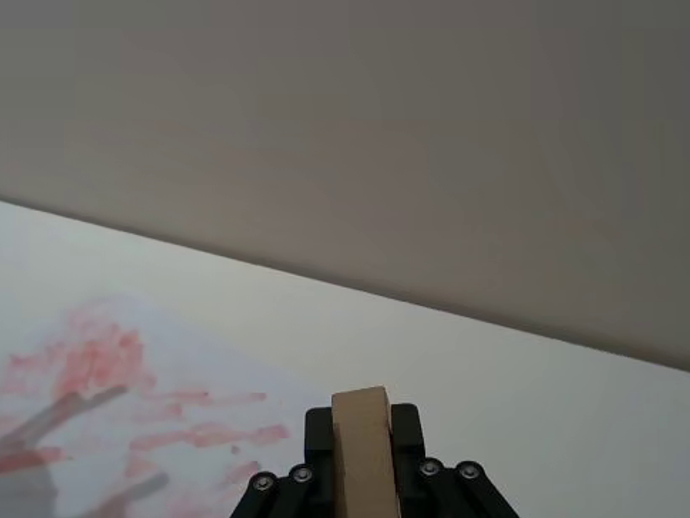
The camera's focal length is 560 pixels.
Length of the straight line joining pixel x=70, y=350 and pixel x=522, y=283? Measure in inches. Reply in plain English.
Somewhere around 13.0 inches.

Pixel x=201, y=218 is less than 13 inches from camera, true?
no

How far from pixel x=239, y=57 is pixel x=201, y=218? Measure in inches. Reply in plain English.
approx 6.8 inches

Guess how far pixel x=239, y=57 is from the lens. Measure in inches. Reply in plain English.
Its depth is about 15.4 inches.

